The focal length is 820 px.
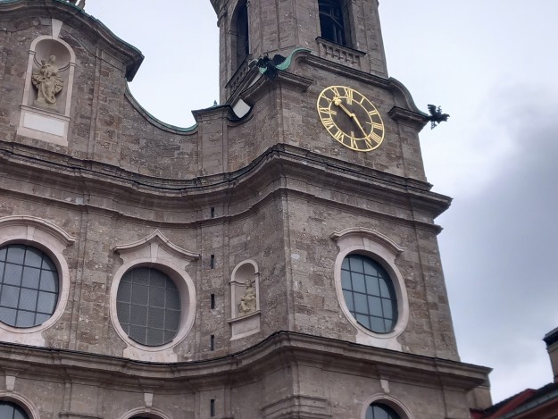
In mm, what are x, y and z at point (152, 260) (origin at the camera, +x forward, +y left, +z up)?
(18353, 2850, -1144)

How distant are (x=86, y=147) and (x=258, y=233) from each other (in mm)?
4521

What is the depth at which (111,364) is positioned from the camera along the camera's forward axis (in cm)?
1622

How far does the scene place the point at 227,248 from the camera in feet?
61.4

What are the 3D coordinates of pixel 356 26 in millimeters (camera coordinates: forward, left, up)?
(23235, -2203, 5192)

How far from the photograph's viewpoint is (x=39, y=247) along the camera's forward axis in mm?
17447

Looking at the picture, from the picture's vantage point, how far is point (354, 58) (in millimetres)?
22374

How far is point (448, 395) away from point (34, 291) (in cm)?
909

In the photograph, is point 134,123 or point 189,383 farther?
point 134,123

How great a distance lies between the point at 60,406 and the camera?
15.7 meters

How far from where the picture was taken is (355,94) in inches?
831

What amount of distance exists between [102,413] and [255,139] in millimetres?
7476

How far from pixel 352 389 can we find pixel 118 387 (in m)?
4.73

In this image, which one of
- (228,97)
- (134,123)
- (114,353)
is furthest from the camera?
(228,97)

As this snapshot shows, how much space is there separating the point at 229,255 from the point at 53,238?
3898 millimetres

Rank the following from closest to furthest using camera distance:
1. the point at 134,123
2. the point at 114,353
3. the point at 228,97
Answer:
1. the point at 114,353
2. the point at 134,123
3. the point at 228,97

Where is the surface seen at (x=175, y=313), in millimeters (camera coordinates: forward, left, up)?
(18329, 2324, -2324)

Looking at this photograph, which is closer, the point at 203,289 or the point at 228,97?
the point at 203,289

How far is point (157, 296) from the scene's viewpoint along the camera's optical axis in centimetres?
1837

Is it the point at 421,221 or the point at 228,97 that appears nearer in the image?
the point at 421,221

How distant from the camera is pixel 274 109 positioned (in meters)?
19.6

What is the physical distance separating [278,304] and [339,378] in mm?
1960

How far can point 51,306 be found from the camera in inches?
672
